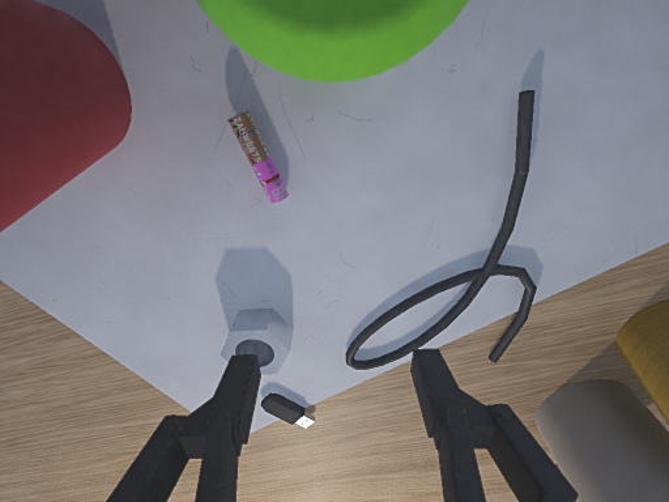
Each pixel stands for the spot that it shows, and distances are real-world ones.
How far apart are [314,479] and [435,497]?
0.126m

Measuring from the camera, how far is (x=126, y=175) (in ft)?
0.569

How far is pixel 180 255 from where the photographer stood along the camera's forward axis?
0.197 m

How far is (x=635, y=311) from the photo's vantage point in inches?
8.45

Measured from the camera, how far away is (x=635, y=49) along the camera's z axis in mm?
143

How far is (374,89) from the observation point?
152mm

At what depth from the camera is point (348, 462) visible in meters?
0.305

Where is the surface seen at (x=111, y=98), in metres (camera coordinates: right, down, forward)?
(-0.092, -0.063, 0.137)

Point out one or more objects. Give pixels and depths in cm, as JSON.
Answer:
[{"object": "mug", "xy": [606, 442], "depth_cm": 21.3}, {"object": "nut", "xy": [264, 330], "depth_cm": 19.8}, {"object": "battery", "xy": [258, 156], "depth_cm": 15.7}, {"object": "USB stick", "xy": [286, 409], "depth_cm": 25.6}]

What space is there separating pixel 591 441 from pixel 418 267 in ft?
0.549

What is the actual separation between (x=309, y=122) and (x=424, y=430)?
0.260 metres

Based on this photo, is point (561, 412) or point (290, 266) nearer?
point (290, 266)

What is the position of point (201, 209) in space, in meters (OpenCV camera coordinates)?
(-0.073, -0.023, 0.182)

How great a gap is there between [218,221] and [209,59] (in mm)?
79

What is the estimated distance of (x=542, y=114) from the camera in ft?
0.513

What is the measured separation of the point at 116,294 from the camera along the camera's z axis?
0.212m

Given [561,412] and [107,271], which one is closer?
[107,271]

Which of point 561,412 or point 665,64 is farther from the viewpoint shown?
point 561,412
